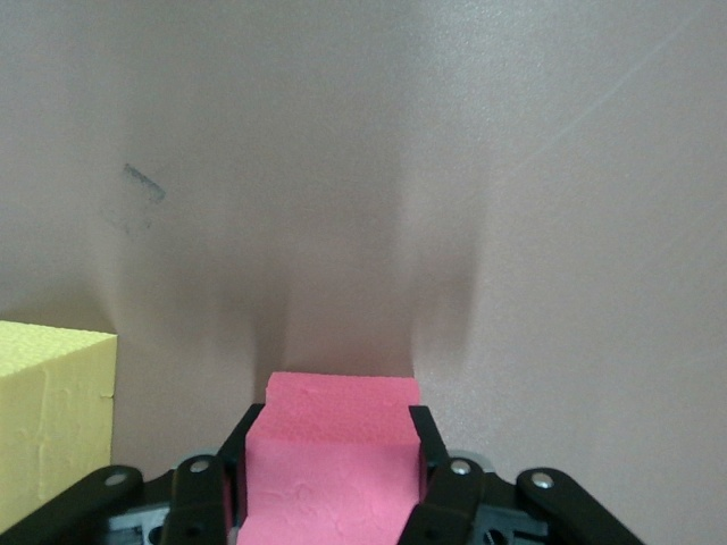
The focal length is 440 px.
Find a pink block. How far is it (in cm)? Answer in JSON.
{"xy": [332, 453], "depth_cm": 12.3}
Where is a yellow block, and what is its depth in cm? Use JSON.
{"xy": [57, 371], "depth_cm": 15.1}
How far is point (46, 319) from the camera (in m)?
0.183
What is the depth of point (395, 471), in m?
0.124
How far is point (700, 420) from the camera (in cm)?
18.1
